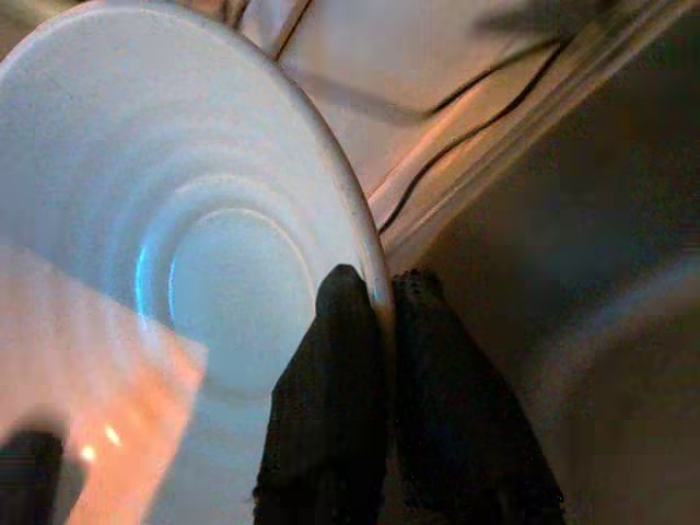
What's the z-distance of the surface at 102,378 from the camera? Use inches.
=> around 6.4 inches
Estimate the distance that separates the surface at 21,405 and the surface at 102,378. Use inches.
=> around 1.1 inches
Which lies at a shorter distance from the camera: the surface at 388,41 or the surface at 233,254?
=> the surface at 233,254
